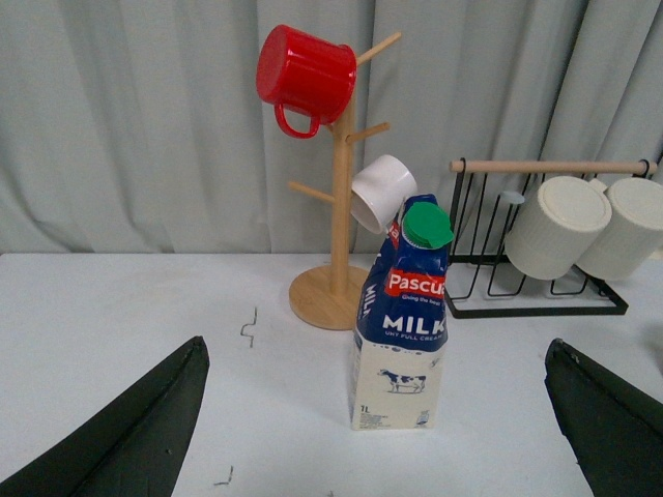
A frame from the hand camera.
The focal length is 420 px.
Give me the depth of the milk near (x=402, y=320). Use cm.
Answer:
28.8 cm.
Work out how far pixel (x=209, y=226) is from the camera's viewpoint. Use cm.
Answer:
58.6 cm.
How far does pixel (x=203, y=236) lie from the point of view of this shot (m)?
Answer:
0.599 m.
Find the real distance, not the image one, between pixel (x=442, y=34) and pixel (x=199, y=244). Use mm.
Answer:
421 mm.
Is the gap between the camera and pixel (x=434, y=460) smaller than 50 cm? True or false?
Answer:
True.
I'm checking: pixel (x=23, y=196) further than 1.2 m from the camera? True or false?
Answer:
False.
